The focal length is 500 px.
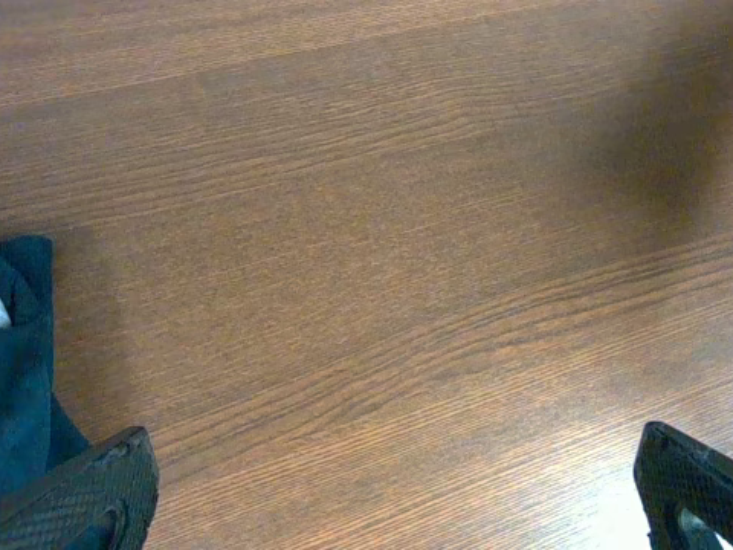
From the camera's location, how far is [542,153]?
0.376 metres

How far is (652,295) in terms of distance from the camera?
0.348m

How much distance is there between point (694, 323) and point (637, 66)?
0.737 feet

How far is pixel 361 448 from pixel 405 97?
0.848ft

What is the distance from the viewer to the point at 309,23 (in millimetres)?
396

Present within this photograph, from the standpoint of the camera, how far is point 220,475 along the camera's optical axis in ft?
0.969

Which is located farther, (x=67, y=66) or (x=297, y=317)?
(x=67, y=66)

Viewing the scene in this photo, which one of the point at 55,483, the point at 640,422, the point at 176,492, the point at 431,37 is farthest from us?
the point at 431,37

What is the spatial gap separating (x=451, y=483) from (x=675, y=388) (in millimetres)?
172

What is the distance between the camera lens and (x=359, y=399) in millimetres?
313

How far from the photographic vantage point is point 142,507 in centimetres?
9.4

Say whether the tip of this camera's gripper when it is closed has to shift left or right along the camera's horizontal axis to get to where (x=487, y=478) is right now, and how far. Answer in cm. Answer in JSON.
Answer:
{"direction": "right", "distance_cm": 7.0}

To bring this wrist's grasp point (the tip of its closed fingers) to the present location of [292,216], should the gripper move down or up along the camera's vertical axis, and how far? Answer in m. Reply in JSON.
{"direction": "up", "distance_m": 0.074}

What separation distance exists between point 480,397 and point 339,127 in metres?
0.217

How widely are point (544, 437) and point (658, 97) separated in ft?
0.991

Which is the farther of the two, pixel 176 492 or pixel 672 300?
pixel 672 300

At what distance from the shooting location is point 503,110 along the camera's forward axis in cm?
38.5

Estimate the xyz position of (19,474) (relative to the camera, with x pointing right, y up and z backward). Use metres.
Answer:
(-0.164, -0.095, -0.244)

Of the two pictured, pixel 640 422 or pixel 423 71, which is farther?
pixel 423 71

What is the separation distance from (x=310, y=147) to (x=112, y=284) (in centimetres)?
16.1

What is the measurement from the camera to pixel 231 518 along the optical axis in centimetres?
28.9

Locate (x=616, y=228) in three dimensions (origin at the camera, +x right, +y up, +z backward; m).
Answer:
(0.189, 0.035, -0.362)

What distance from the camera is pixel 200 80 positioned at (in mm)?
374

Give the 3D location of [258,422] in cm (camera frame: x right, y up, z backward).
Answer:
(-6.5, -9.0, -30.6)

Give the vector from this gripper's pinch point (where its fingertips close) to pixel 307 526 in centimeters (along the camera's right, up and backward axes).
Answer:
(-4.0, -11.2, -19.5)

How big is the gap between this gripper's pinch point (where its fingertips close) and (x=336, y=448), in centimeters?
22.2

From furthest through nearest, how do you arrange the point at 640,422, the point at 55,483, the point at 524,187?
the point at 524,187, the point at 640,422, the point at 55,483
